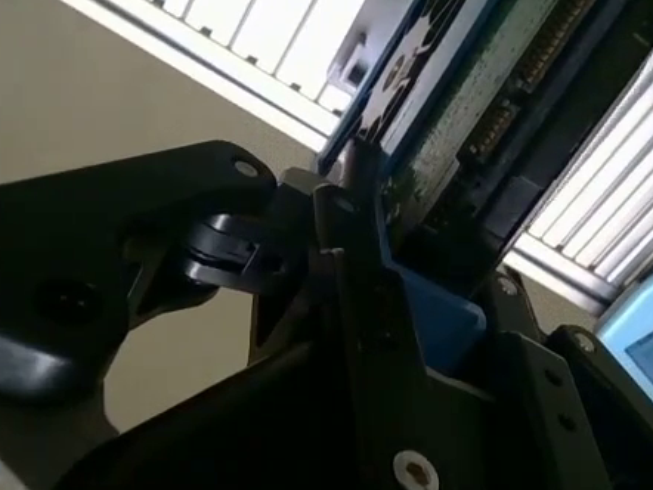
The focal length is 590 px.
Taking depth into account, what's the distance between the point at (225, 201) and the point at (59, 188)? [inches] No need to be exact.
about 1 inch
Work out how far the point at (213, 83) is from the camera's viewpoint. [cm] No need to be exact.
about 48 centimeters
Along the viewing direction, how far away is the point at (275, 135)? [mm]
about 1347 millimeters
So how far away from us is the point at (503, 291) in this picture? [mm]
about 128 millimeters
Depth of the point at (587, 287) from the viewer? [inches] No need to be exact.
about 21 inches
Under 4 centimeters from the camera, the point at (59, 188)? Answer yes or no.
no
